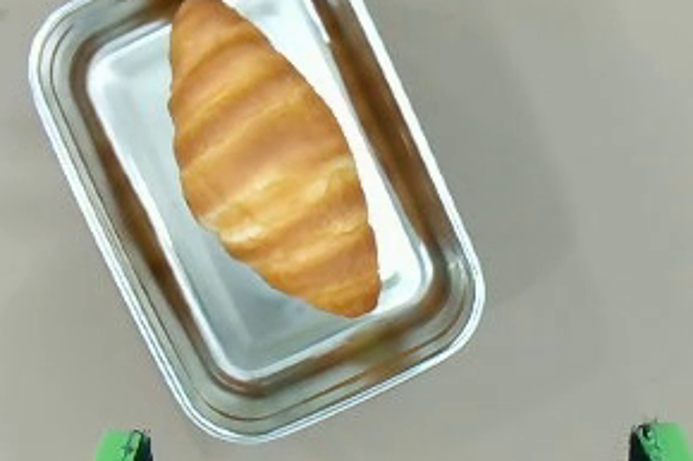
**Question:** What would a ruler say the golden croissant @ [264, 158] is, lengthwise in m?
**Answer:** 0.122 m

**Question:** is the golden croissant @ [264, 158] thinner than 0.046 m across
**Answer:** no

